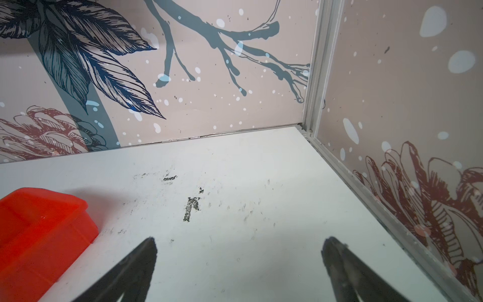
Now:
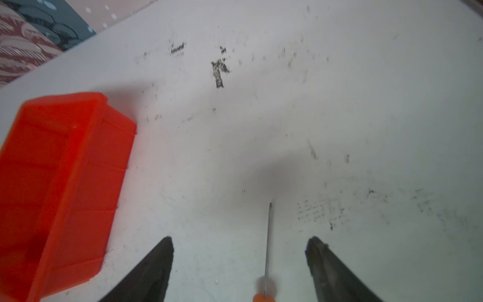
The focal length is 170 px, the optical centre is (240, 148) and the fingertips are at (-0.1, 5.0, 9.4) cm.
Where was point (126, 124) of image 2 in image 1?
[89, 232]
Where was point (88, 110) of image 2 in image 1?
[65, 212]
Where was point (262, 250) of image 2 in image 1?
out of view
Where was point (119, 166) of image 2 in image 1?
[50, 277]
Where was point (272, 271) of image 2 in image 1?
out of view
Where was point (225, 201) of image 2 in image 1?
out of view
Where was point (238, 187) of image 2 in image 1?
out of view
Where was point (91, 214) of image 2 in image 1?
out of view
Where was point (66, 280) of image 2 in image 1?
out of view
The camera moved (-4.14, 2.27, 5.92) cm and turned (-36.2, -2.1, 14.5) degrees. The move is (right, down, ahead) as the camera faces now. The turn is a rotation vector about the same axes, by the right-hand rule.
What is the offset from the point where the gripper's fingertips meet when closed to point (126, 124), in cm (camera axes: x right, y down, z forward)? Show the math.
In image 1: (89, 232)
Lens distortion: small, but non-square pixels can throw off triangulation
Estimated depth ≈ 22.6 cm
Right of the camera ≈ -15.2 cm
Down from the camera ≈ -3.0 cm
Offset = (right, down, depth) - fingertips = (-15.2, -3.0, 22.6) - (-0.1, 5.0, 9.4) = (-15.1, -8.0, 13.2) cm
Would the fingertips close on that exact spot? no
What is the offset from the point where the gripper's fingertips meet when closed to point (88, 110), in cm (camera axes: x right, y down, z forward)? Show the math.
In image 1: (65, 212)
Lens distortion: small, but non-square pixels can throw off triangulation
Estimated depth ≈ 21.7 cm
Right of the camera ≈ -19.5 cm
Down from the camera ≈ -4.5 cm
Offset = (right, down, depth) - fingertips = (-19.5, -4.5, 21.7) - (-0.1, 5.0, 9.4) = (-19.4, -9.5, 12.3) cm
Would the fingertips close on that exact spot? no
